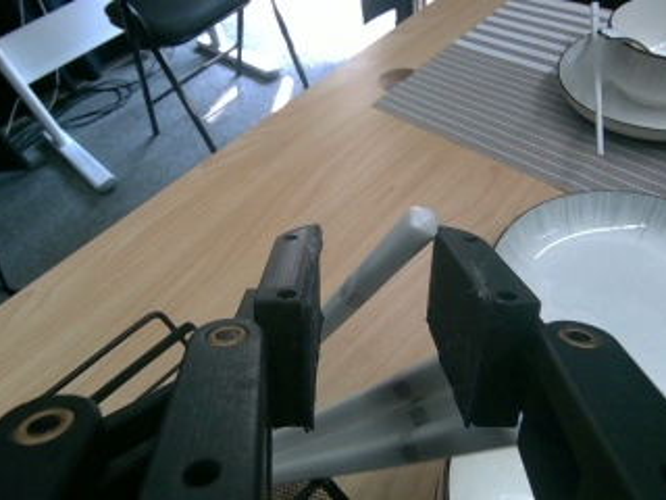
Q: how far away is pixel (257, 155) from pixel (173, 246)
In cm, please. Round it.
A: Roughly 13 cm.
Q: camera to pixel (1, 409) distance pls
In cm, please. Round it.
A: Roughly 34 cm.
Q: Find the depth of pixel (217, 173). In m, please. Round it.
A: Roughly 0.47 m.
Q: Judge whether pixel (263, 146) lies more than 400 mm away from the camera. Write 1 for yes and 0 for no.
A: 1
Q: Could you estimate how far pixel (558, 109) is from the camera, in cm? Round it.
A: Roughly 45 cm.
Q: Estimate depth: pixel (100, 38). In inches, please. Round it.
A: Roughly 63 in.
